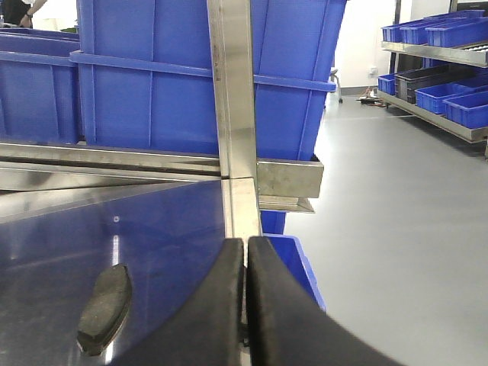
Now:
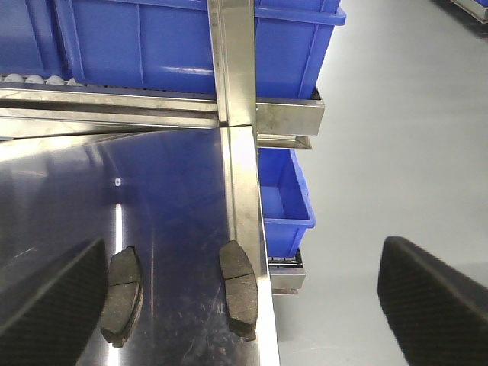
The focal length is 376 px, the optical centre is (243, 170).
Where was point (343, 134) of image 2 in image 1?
[350, 241]
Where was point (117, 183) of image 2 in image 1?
[116, 220]
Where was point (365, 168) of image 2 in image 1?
[376, 274]
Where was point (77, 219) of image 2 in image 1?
[69, 247]
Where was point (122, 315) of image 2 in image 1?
[104, 319]
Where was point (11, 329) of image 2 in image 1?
on the gripper
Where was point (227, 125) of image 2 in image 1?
[229, 178]
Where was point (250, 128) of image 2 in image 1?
[251, 179]
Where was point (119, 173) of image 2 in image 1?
[118, 212]
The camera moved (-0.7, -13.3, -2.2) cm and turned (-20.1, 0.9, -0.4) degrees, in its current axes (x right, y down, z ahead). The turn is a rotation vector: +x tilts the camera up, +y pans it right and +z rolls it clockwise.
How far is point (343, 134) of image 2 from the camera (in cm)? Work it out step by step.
Match in image 1: (350, 241)
Lens distortion: small
Without the rotation = (350, 241) rotated by (20.1, -0.9, 0.4) degrees = (343, 108)
Shift in y = 108 - 134 = -26 px
Pixels from centre = 108 - 170 = -62 px
Depth = (focal length × move down - pixels from centre × move ahead) / shift = (376 × (-13.3) - (-62) × (-2.2)) / (-26) = (-5000.8 - 136.4) / (-26) = -5137.2 / (-26) = 197.6 cm
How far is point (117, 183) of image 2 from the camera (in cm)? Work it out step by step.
Match in image 1: (116, 220)
Lens distortion: small
Without the rotation = (116, 220) rotated by (20.1, -0.9, 0.4) degrees = (107, 85)
Shift in y = 85 - 183 = -98 px
Pixels from centre = 85 - 170 = -85 px
Depth = (focal length × move down - pixels from centre × move ahead) / shift = (376 × (-13.3) - (-85) × (-2.2)) / (-98) = (-5000.8 - 187) / (-98) = -5187.8 / (-98) = 52.9 cm
